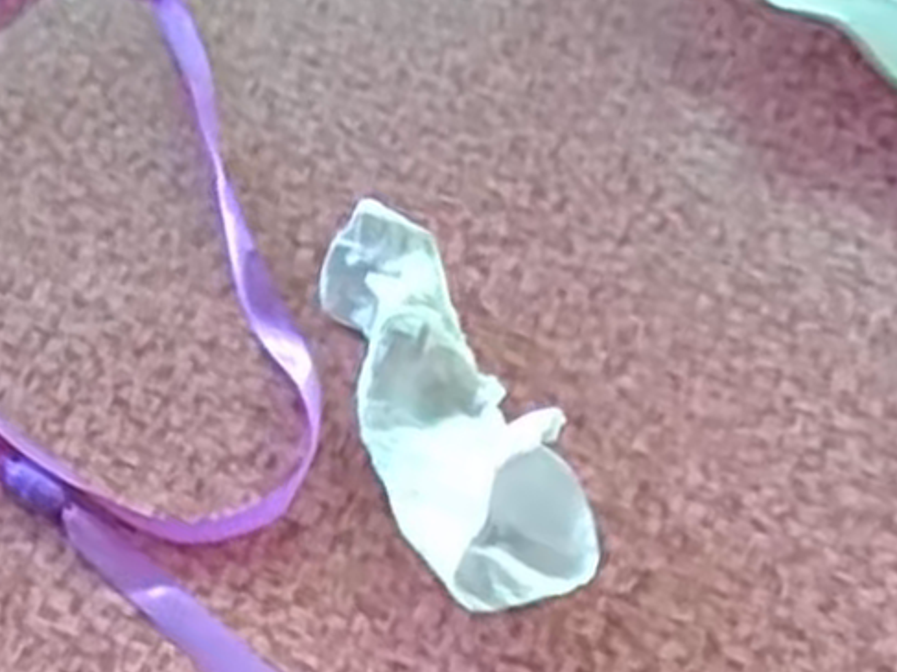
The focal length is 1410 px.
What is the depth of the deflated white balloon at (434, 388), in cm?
33.5
